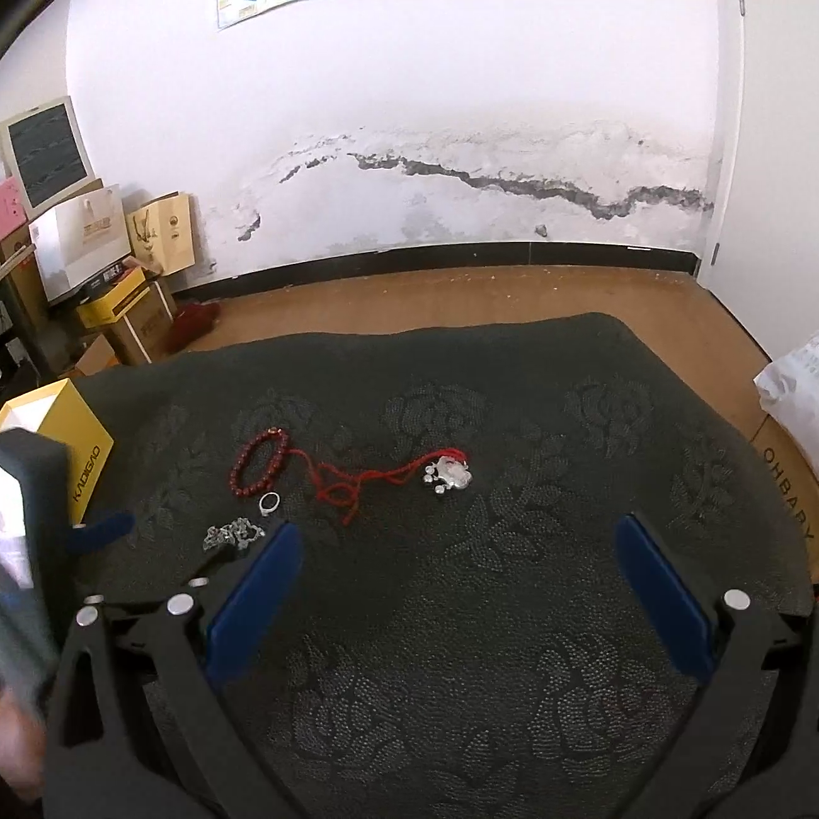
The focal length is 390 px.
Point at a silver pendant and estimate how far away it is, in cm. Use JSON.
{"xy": [446, 473], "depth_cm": 30.0}
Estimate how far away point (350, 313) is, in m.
1.353
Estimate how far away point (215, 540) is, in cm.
26.2
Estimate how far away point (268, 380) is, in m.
0.397
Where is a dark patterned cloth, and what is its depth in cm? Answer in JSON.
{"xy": [460, 655], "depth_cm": 20.7}
